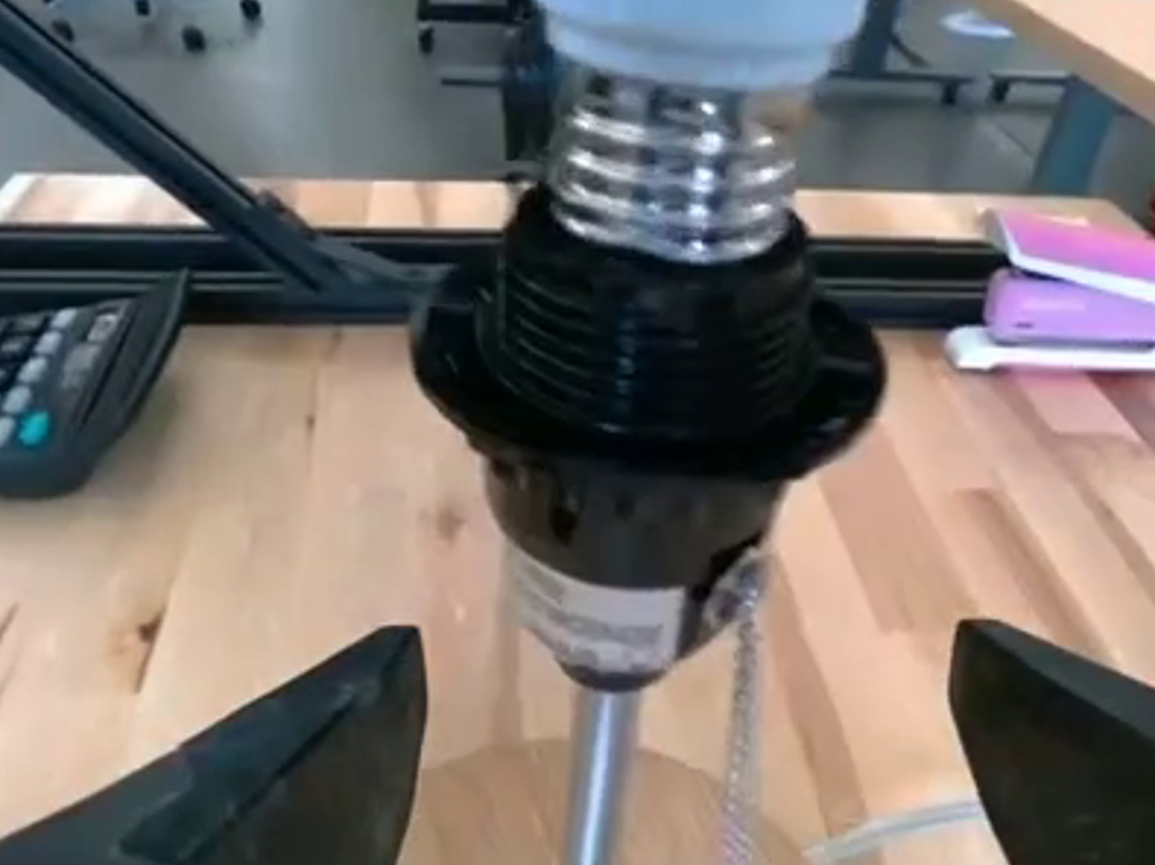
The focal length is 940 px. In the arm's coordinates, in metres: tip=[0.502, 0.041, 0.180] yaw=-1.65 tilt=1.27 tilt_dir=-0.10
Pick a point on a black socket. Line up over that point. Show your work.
Black socket: pixel (644, 387)
Where the gripper would land: below the picture
Error right in the picture ≈ -0.008 m
Error up in the picture ≈ 0.012 m
Picture right, in the arm's axes = (cos(yaw), sin(yaw)) = (cos(-1.65), sin(-1.65)) = (-0.079, -0.997)
Picture up, in the arm's axes = (-sin(yaw), cos(yaw)) = (0.997, -0.079)
Move = error right × picture right + error up × picture up = -0.008 × (-0.079, -0.997) + 0.012 × (0.997, -0.079) = (0.013, 0.007) m
New position = tip + move = (0.502, 0.041) + (0.013, 0.007) = (0.515, 0.048) m
Length of the move = √(0.013² + 0.007²) = 0.015 m
Already lined up (within 0.02 m)? 0.015 < 0.02, so yes
